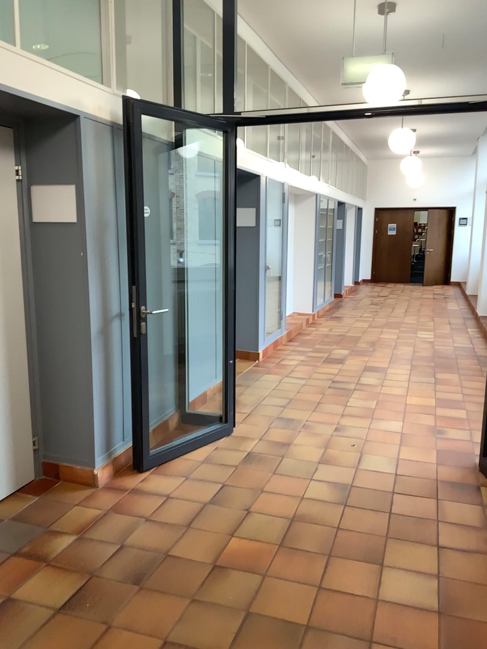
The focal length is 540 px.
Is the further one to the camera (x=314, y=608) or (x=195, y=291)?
(x=195, y=291)

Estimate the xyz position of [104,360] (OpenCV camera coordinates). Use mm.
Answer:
(-847, 261, 3303)

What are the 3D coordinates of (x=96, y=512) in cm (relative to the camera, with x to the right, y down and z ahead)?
(-80, 107, 296)

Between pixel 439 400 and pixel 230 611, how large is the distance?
3.23 meters

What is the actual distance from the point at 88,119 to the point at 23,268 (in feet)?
3.07

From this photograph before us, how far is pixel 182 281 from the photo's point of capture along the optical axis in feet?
13.8

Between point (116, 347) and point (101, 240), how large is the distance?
0.66 metres

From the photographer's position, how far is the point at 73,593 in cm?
231

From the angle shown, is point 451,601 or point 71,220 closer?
point 451,601

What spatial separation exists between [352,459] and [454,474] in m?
0.64

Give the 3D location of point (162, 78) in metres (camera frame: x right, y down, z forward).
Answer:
(-0.59, -1.76, 3.98)

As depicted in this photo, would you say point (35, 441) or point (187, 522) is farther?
point (35, 441)

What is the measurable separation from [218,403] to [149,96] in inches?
99.0

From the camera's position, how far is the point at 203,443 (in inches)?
153

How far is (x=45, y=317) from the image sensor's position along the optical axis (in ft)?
10.6

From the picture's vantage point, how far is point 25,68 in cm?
255

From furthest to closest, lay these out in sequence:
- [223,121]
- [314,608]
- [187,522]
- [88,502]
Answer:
[223,121]
[88,502]
[187,522]
[314,608]

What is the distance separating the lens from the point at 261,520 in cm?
290

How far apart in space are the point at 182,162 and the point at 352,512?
272cm

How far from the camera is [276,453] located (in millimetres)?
3740

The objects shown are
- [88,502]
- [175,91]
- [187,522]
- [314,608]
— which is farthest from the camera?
[175,91]

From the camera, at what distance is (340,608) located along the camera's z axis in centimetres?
222

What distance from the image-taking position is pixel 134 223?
10.6ft
